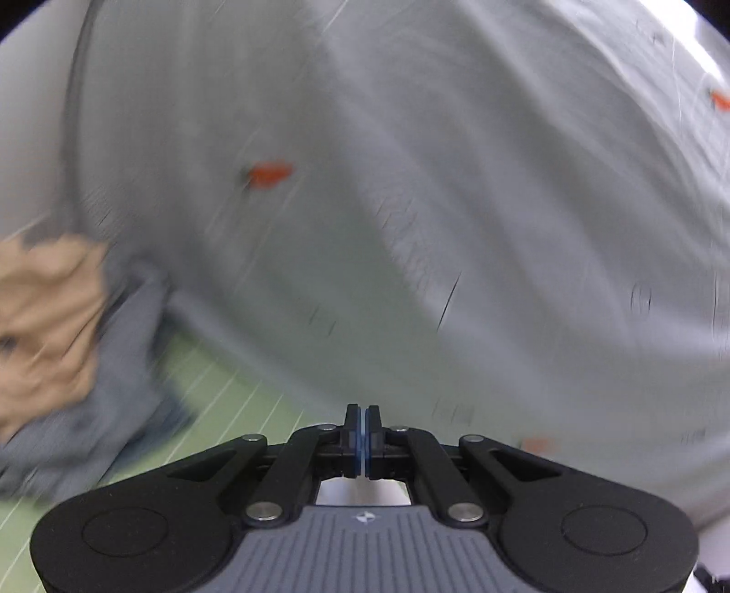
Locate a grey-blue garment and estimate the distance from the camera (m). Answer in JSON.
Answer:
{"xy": [123, 379], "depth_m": 0.308}

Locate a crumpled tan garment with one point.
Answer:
(46, 319)

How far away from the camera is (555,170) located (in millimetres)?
246

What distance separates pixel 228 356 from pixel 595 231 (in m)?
0.494

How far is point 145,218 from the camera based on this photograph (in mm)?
423

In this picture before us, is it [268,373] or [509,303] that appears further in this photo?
[268,373]

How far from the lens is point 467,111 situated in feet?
0.811

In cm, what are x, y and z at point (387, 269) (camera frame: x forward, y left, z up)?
(34.5, -2.3, 6.3)

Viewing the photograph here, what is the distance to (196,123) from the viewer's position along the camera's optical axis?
0.329 meters

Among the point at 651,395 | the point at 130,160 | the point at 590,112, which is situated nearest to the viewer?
the point at 590,112

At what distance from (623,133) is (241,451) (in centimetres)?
36.2

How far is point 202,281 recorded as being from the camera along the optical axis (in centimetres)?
44.8

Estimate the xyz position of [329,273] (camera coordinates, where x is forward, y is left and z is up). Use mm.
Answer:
(376, 39, 64)

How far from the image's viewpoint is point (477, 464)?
0.081m

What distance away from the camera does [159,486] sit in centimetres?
6.2

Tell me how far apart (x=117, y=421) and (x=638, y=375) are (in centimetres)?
59.8

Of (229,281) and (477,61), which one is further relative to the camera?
(229,281)

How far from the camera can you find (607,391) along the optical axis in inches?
13.01

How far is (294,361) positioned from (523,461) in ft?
1.349
